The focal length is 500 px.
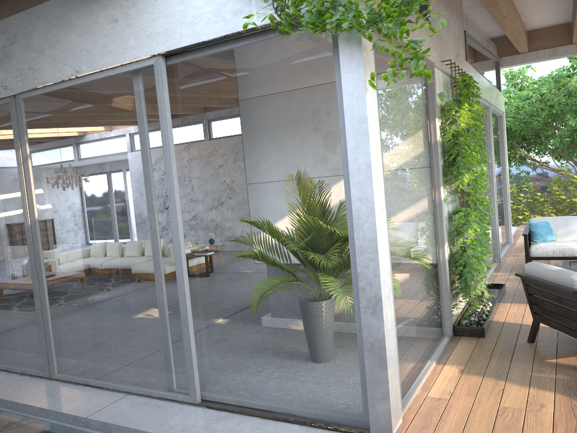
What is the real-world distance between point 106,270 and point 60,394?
3.99ft

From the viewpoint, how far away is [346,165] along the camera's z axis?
323 centimetres

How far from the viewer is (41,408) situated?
419 cm

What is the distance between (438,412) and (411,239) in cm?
128

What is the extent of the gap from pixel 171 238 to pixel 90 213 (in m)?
0.93

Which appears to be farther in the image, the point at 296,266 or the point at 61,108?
the point at 61,108

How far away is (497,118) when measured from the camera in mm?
9423

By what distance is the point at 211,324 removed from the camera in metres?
3.92

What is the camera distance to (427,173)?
4515mm

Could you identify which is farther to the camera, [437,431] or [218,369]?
[218,369]

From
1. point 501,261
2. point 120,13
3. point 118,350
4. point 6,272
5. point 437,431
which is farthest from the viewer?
point 501,261

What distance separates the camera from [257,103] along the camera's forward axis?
3.51 meters

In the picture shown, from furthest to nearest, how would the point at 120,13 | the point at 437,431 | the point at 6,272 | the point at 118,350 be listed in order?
the point at 6,272 > the point at 118,350 > the point at 120,13 > the point at 437,431

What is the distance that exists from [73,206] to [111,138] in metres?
0.78

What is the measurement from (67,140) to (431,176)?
10.8ft

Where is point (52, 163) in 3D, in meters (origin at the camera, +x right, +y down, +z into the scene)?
(-2.13, -0.48, 4.52)

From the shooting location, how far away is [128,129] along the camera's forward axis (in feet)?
13.2

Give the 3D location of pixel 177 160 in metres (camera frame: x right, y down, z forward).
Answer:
(-0.87, -0.44, 3.92)

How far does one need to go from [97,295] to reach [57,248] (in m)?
0.63

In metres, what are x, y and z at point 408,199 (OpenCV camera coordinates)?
(0.95, -0.13, 3.94)

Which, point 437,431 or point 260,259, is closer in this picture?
point 437,431

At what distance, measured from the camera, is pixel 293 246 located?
3.49 metres

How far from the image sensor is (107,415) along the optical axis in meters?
3.93
